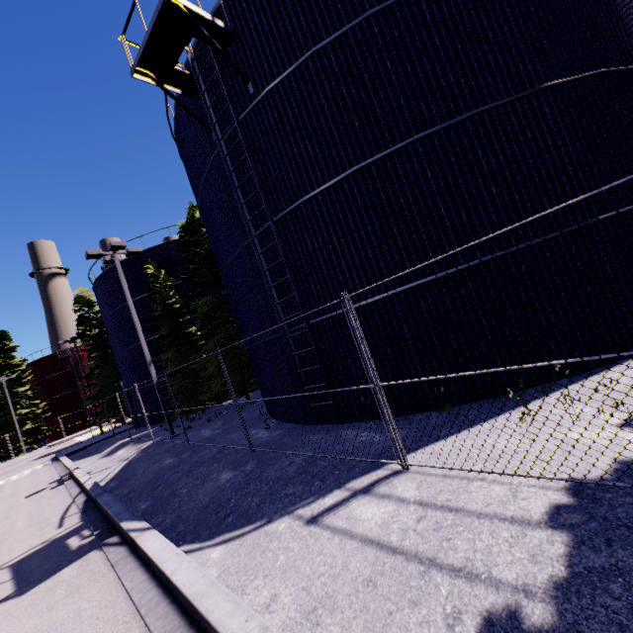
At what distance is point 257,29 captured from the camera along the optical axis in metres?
8.33

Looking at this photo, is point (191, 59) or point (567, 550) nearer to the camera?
point (567, 550)

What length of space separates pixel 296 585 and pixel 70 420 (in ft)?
185

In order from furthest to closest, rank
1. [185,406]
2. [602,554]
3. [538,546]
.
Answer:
[185,406] → [538,546] → [602,554]

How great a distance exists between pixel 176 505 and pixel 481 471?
7.29 m

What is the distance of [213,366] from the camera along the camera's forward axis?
1833 centimetres

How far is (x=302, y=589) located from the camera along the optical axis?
157 inches

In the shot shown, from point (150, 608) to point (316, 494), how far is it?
2.75 meters

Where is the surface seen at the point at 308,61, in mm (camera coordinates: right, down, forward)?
(-208, -6296, 7824)

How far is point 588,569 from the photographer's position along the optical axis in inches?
110

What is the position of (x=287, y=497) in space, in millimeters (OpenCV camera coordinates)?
(-558, 3451, 6051)

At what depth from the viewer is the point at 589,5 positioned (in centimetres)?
731

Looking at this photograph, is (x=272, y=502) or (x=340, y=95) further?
(x=340, y=95)

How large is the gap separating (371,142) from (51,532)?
13.2m

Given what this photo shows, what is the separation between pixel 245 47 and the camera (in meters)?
8.59

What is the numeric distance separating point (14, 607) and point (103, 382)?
29603mm

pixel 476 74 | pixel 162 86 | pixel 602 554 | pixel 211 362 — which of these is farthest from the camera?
pixel 211 362

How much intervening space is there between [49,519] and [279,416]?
300 inches

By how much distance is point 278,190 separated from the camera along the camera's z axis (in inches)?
345

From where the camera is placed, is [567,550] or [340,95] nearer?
[567,550]

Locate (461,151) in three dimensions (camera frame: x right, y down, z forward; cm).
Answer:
(320, -363, 698)

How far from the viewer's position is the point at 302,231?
8531 millimetres

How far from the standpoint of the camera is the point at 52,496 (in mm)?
12859
